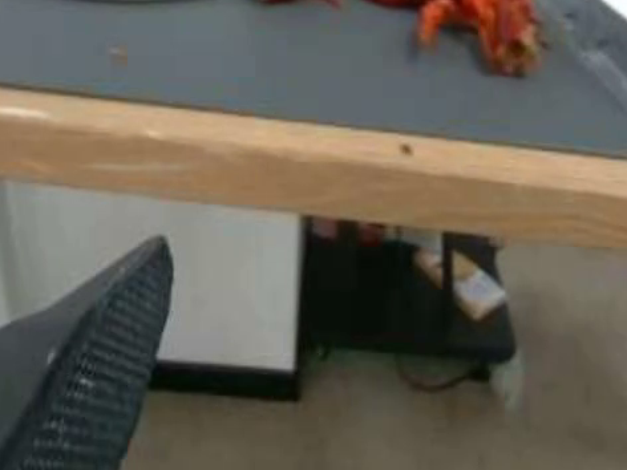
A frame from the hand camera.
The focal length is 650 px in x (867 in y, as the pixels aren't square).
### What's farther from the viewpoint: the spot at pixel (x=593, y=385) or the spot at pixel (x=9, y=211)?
spot at pixel (x=593, y=385)

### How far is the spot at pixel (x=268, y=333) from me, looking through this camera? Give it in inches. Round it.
46

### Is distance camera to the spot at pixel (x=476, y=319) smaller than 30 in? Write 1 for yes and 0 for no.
0

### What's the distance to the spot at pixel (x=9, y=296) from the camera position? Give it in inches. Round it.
42

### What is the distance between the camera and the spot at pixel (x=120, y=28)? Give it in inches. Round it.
13

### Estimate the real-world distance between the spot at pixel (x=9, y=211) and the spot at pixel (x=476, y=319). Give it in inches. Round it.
34

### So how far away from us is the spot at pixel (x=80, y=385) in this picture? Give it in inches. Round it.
4

